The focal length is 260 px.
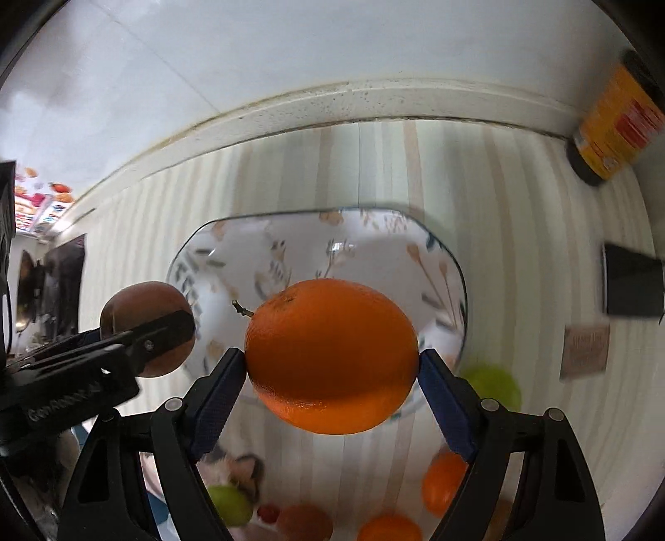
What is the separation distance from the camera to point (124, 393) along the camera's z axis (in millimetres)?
80

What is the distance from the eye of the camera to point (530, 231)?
170 mm

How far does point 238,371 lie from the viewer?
0.099 m

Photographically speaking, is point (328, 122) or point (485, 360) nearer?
point (485, 360)

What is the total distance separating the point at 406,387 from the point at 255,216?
184 millimetres

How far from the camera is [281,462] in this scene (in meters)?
0.206

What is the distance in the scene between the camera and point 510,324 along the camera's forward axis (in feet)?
0.553

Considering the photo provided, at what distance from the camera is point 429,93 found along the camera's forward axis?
0.173 metres

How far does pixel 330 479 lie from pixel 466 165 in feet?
1.039

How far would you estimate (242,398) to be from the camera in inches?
8.81

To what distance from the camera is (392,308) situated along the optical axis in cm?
10.2

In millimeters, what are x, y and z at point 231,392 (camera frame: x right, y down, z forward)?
(-39, 43, 89)

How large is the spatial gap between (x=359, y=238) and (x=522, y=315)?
0.150 meters

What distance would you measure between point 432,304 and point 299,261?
0.366ft

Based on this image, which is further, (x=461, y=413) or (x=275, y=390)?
(x=275, y=390)

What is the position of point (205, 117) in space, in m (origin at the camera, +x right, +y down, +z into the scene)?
(-0.142, -0.189, 0.222)

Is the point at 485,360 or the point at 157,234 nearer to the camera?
the point at 485,360

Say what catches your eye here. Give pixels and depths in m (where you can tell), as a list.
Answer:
- orange [331,355]: 0.089 m
- green fruit [494,385]: 0.133 m
- yellow canister [615,121]
- small red fruit [268,513]
